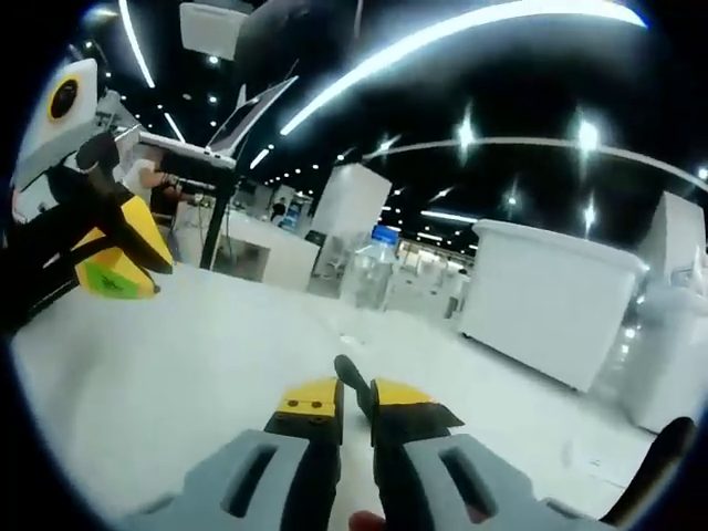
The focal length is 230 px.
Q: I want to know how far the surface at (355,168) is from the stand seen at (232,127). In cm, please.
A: 421 centimeters or so.
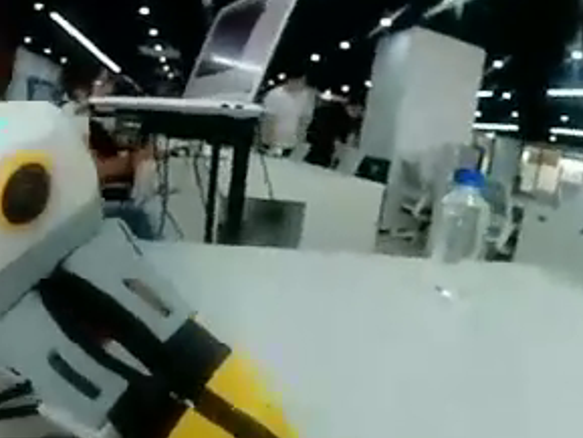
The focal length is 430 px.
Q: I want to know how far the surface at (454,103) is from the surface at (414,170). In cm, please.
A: 96 centimeters or so.
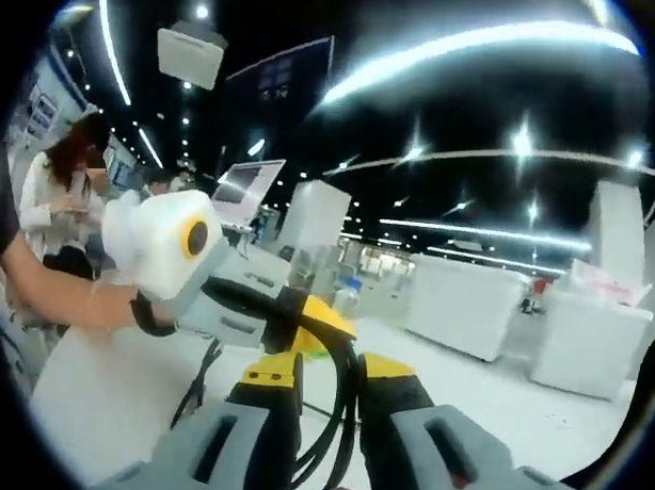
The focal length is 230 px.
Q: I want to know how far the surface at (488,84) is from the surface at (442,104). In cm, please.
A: 69 centimeters or so.
